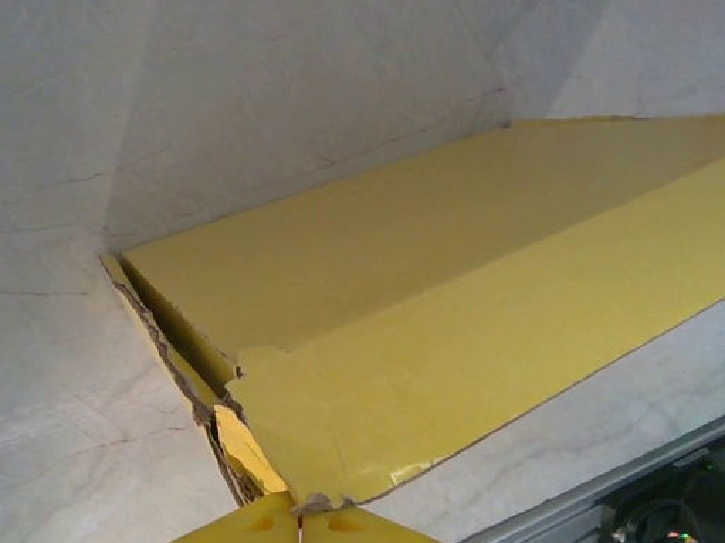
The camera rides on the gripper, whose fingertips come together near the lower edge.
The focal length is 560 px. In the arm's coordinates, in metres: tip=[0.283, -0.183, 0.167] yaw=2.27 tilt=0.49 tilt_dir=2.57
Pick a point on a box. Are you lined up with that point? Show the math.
Box: pixel (461, 301)
Going straight down, the gripper lands at: (125, 302)
Error right in the image ≈ 0.051 m
Error up in the image ≈ 0.026 m
Image right, in the arm's axes = (cos(yaw), sin(yaw)) = (cos(2.27), sin(2.27)) = (-0.644, 0.765)
Image up, in the arm's axes = (-sin(yaw), cos(yaw)) = (-0.765, -0.644)
Move = error right · image right + error up · image up = 0.051 · (-0.644, 0.765) + 0.026 · (-0.765, -0.644) = (-0.053, 0.022) m
Goal = tip + move = (0.283, -0.183) + (-0.053, 0.022) = (0.230, -0.161) m
Length of the move = √((-0.053)² + 0.022²) = 0.057 m
Lined up (within 0.02 m)? 0.057 ≥ 0.02, so no
